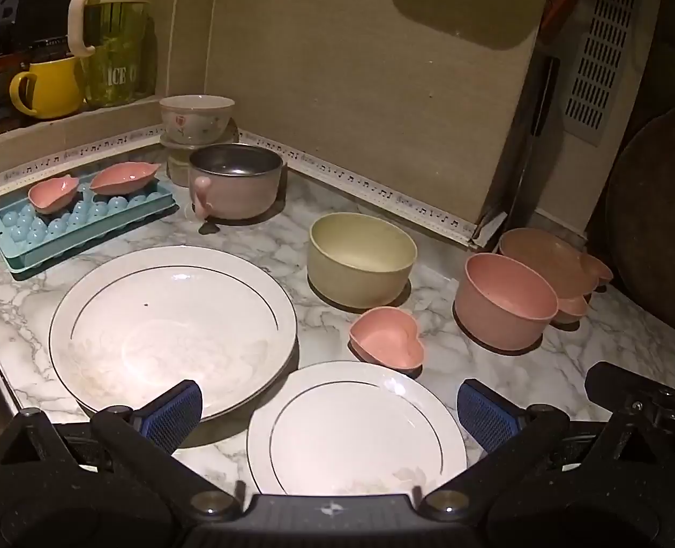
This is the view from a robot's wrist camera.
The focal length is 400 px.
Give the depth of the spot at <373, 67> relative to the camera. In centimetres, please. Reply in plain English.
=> Seen from the camera, the spot at <373, 67> lies at a depth of 43.8 centimetres.
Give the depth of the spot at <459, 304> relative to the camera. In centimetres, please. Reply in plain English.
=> Seen from the camera, the spot at <459, 304> lies at a depth of 40.6 centimetres.
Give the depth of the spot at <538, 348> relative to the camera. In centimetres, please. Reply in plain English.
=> Seen from the camera, the spot at <538, 348> lies at a depth of 40.6 centimetres.
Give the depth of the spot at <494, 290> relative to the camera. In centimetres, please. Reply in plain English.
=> Seen from the camera, the spot at <494, 290> lies at a depth of 45.2 centimetres.
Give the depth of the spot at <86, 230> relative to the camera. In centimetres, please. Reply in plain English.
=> Seen from the camera, the spot at <86, 230> lies at a depth of 38.6 centimetres.
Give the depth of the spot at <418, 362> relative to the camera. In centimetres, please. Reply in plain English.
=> Seen from the camera, the spot at <418, 362> lies at a depth of 33.6 centimetres.
